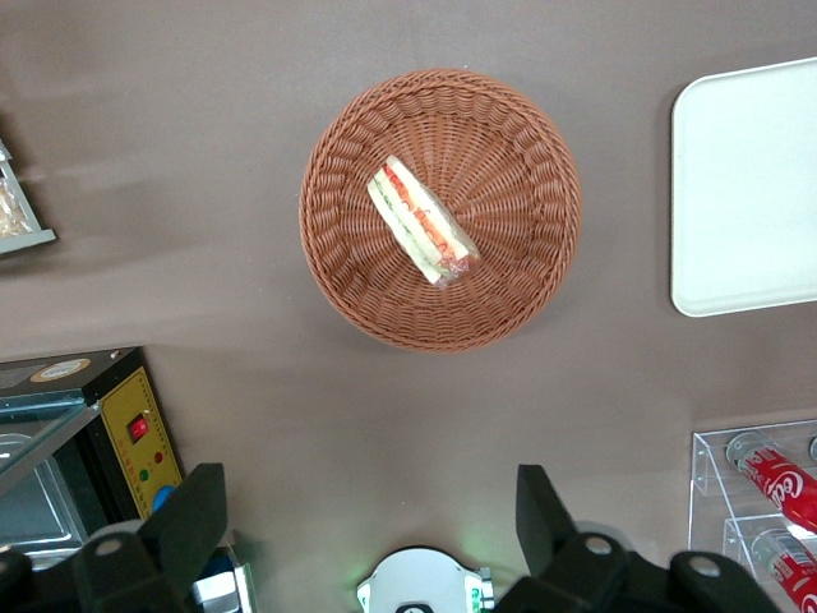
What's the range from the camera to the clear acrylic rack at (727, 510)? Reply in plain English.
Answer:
68.8 cm, roughly.
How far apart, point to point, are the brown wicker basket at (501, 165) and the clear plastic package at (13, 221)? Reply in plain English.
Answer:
Just about 55.5 cm.
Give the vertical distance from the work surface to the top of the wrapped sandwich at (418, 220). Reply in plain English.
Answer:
Its top is 13.1 cm up.
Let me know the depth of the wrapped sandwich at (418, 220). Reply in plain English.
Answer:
Somewhere near 47.7 cm.
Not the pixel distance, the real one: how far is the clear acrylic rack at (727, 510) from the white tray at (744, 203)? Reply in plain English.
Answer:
Just about 42.6 cm.
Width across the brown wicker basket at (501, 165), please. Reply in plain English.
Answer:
28.7 cm, roughly.
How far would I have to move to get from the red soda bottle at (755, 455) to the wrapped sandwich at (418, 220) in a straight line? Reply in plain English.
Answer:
It's about 51.8 cm.
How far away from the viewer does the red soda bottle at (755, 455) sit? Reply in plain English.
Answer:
I'd say 61.4 cm.
